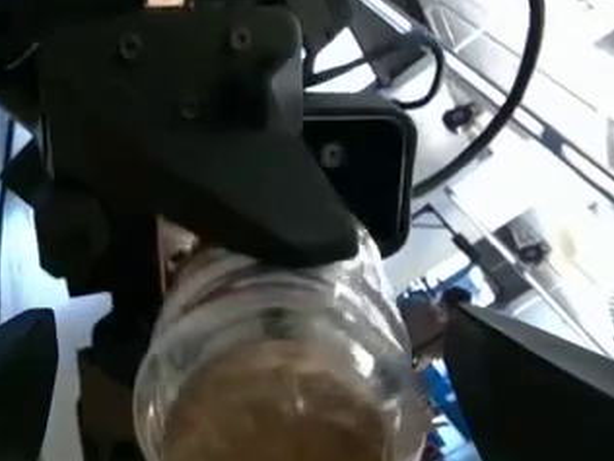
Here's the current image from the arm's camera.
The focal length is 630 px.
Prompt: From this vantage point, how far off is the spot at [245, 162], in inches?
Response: 4.4 in.

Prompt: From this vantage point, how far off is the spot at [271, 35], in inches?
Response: 5.6 in.

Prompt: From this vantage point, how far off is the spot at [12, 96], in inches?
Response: 10.3 in.

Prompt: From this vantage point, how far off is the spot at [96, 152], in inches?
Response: 4.7 in.

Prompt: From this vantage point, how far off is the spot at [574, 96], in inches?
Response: 165.7 in.

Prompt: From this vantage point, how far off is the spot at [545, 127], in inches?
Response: 185.6 in.

